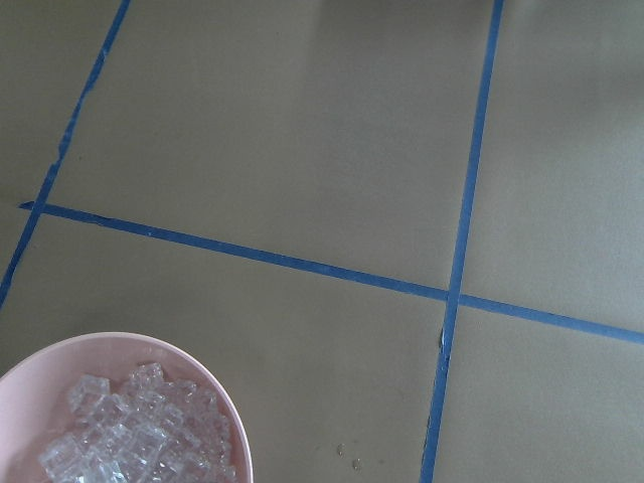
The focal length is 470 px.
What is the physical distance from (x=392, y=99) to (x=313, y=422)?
1.067 feet

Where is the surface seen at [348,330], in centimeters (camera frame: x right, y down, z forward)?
(2.3, 8.2, 41.9)

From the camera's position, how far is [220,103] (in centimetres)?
48.2

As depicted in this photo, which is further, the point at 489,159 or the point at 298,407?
the point at 489,159

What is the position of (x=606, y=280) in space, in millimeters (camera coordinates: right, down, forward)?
(265, 38, 434)

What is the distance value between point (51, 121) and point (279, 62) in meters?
0.241

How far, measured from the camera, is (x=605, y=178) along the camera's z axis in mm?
463

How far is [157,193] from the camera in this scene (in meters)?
0.454

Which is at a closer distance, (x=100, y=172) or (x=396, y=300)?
(x=396, y=300)

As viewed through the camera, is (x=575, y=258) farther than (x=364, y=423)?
Yes

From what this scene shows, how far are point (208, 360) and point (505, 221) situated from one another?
30.6 cm

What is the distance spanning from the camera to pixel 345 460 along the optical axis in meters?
0.390

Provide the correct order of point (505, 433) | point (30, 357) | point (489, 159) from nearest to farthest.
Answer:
point (30, 357)
point (505, 433)
point (489, 159)

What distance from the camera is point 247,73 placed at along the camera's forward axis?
19.35 inches

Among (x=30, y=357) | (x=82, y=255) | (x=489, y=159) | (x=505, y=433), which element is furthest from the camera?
(x=489, y=159)

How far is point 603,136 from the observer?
47.5 cm

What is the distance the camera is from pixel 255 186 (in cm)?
45.7

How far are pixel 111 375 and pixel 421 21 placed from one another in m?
0.467

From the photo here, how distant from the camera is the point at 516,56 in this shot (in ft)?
1.643

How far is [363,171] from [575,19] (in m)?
0.303

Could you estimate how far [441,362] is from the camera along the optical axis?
412 millimetres

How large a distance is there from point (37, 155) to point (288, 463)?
38.0 centimetres

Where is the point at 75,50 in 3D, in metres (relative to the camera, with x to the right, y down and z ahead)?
(-0.265, -0.203, 0.498)
